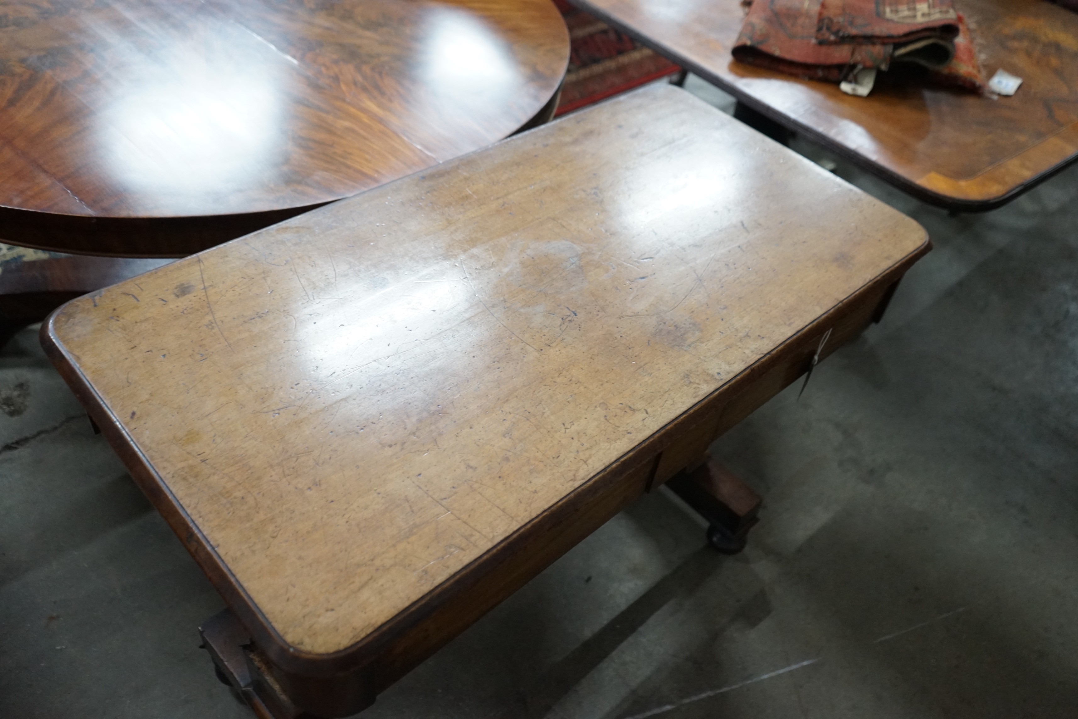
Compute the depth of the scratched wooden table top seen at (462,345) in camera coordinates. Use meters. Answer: It's roughly 1.20 metres from the lens.
